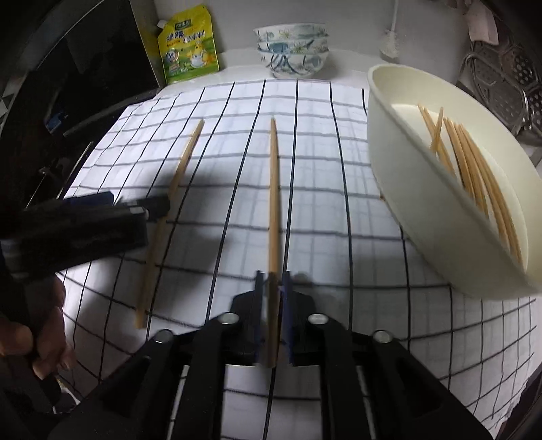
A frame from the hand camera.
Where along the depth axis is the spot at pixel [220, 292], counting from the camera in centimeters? Approx. 13.4 cm.
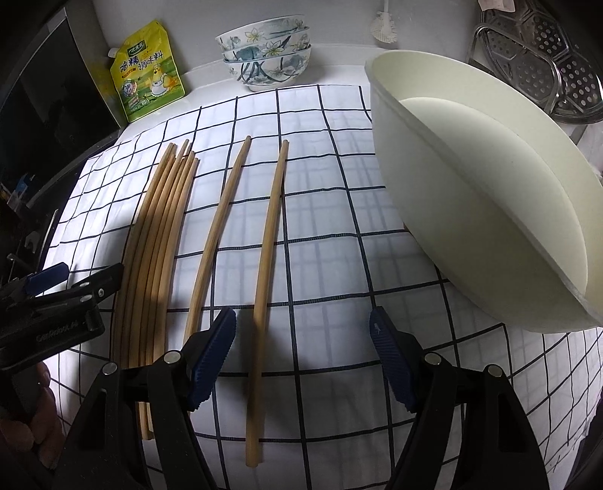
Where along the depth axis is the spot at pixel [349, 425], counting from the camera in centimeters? Approx. 9.6 cm.
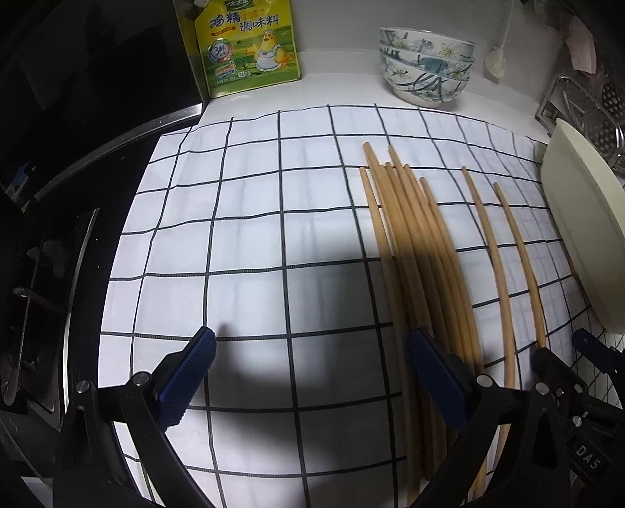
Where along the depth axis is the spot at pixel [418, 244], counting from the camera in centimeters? Approx. 14.0 cm.
